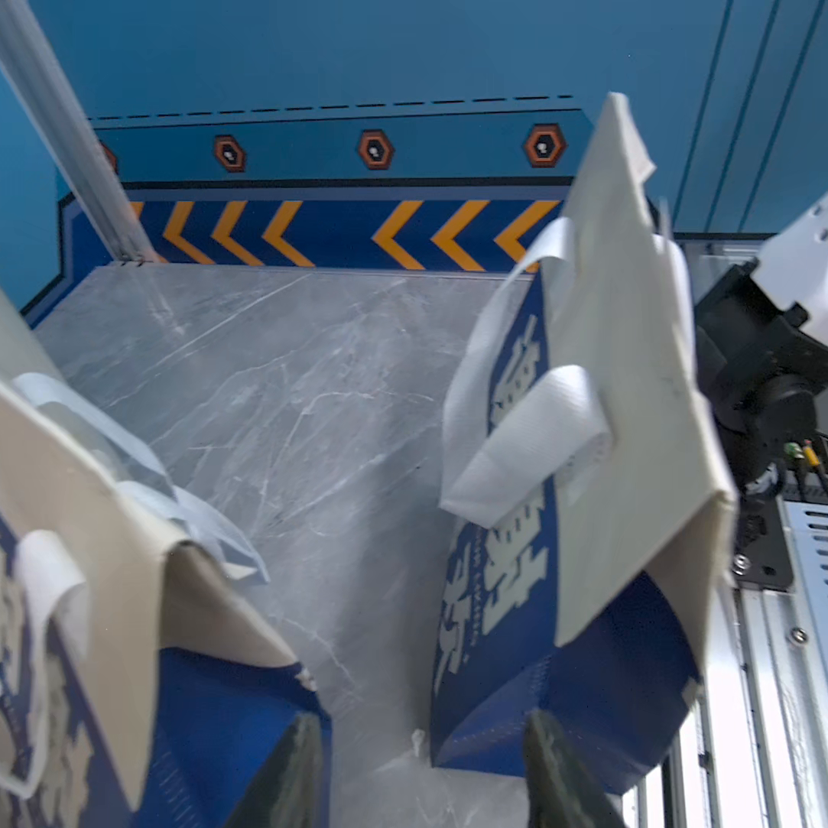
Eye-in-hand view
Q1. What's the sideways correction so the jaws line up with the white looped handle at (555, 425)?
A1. 43 millimeters to the right.

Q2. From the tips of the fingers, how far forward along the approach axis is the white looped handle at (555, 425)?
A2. 90 millimeters.

